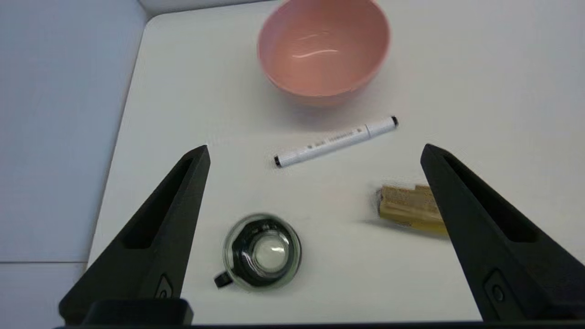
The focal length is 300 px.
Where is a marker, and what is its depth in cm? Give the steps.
Position in the image: (366, 131)
Edges: (275, 163), (397, 121)
Size in pixels = sqrt((397 - 275)^2 + (163 - 121)^2) = 129 px
Actual size ≈ 16.0 cm
Depth = focal length * actual size / size in pixels = 300 * 16.0 / 129 = 37.2 cm
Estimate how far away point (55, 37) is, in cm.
34.7
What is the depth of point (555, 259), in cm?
7.0
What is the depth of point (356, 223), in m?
0.335
